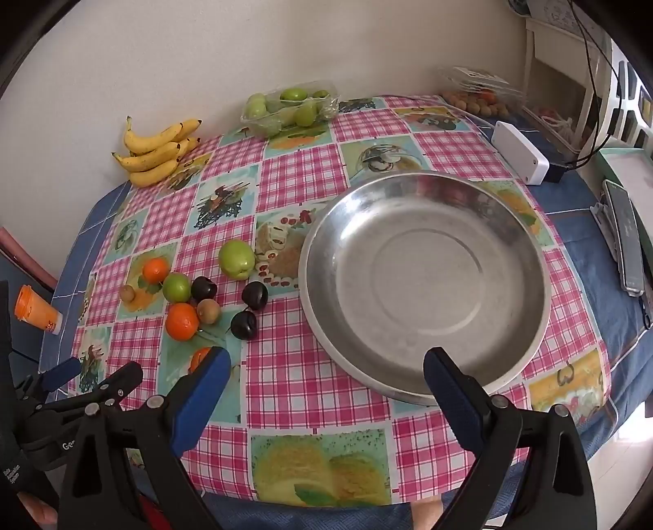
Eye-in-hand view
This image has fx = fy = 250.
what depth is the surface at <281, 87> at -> It's 16.1 in away.
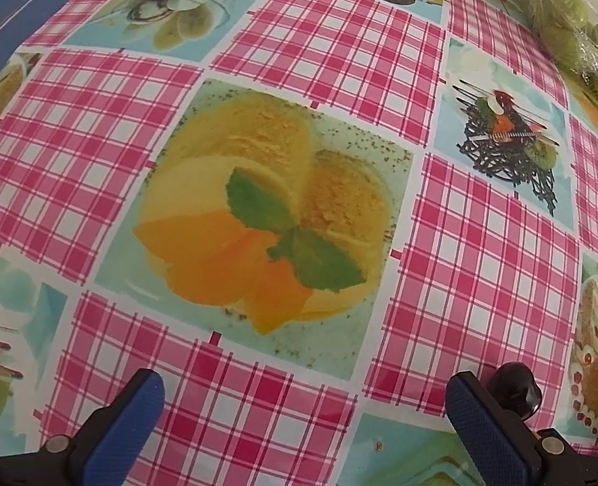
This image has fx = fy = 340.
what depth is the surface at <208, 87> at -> It's 6.1 in away.
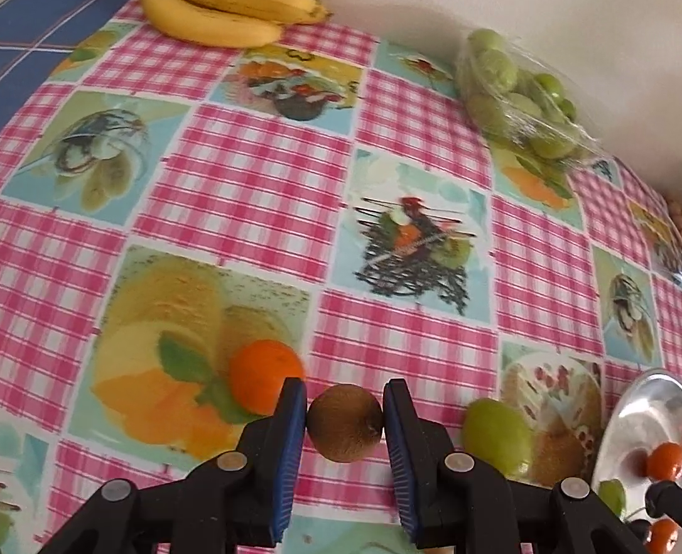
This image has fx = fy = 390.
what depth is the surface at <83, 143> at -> It's 8.7 in away.
